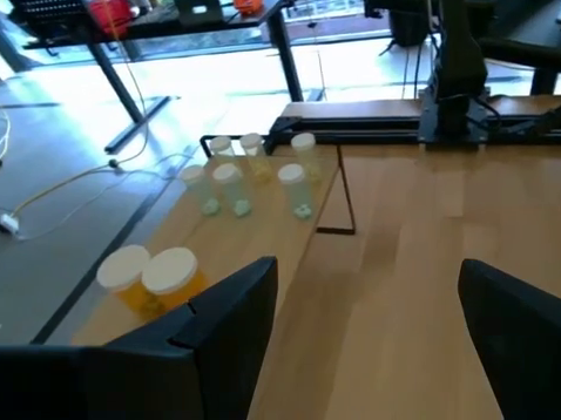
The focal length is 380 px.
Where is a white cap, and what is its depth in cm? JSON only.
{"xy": [169, 272], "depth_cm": 31.5}
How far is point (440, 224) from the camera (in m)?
0.59
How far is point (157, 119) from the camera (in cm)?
294.5
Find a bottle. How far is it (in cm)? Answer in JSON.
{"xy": [227, 174], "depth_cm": 41.1}
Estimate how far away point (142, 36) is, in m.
2.07
